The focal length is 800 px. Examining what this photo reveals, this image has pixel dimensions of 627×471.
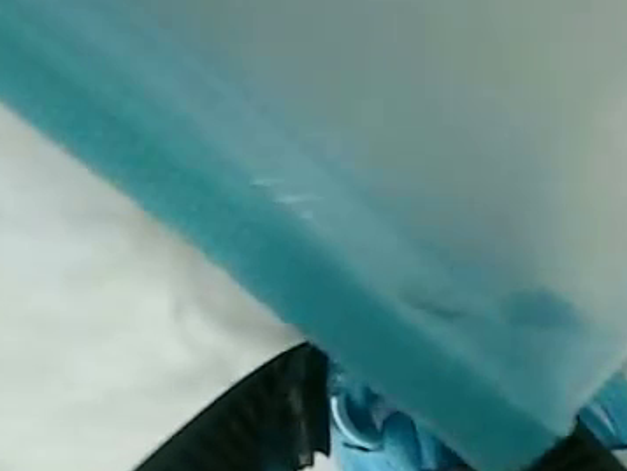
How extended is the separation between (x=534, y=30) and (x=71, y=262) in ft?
0.26

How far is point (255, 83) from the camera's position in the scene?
12.0cm

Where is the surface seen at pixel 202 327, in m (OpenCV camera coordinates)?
(-0.019, 0.016, 0.136)

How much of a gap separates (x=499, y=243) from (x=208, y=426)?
5.3 cm

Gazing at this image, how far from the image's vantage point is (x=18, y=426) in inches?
5.86

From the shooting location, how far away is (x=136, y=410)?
145 millimetres

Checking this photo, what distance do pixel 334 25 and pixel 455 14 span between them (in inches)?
0.70

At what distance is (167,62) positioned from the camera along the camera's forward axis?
0.12 meters

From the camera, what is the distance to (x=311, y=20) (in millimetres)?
118

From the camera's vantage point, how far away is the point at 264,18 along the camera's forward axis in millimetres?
118

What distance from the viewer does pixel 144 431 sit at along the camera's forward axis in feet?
0.48

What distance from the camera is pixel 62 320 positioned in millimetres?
138

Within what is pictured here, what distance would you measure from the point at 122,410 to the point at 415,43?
0.08 metres

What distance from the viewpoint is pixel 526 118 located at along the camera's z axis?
0.392ft

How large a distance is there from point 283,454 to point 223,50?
0.192ft

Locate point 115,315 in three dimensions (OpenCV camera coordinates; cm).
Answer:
(-3.3, 1.3, 13.6)

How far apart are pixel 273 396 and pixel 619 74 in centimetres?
7.0

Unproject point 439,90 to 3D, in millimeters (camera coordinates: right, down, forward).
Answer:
(19, -22, 119)
